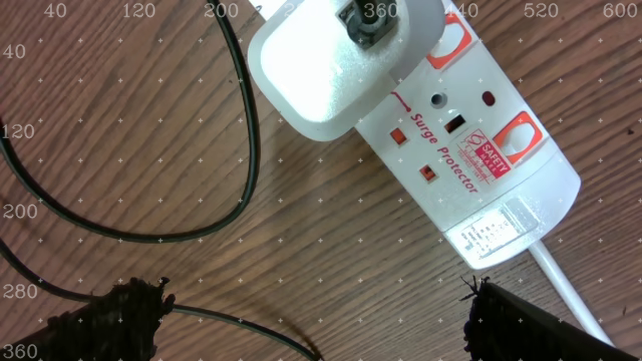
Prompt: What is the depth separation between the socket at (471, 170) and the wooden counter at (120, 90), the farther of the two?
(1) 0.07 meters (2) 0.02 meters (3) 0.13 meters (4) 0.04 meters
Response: (4) 0.04 meters

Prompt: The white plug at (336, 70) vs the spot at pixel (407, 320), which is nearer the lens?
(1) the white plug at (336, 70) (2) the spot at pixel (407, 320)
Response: (1) the white plug at (336, 70)

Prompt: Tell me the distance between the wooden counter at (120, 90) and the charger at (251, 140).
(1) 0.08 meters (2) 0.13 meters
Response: (1) 0.08 meters

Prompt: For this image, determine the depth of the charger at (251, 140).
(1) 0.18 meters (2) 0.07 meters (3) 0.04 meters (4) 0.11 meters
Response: (1) 0.18 meters

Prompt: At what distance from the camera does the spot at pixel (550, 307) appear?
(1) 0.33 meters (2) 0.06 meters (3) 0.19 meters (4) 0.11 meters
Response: (3) 0.19 meters

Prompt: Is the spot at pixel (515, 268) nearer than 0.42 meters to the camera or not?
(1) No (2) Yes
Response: (2) Yes

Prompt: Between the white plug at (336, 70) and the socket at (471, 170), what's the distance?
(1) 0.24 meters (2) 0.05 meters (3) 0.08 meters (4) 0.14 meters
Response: (3) 0.08 meters

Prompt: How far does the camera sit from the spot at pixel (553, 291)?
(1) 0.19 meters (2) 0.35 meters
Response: (1) 0.19 meters

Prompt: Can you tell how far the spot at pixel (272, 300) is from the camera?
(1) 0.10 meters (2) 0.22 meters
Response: (2) 0.22 meters

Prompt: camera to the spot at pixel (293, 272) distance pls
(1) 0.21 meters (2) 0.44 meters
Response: (1) 0.21 meters

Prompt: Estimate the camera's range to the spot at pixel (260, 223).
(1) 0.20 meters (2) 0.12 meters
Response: (1) 0.20 meters

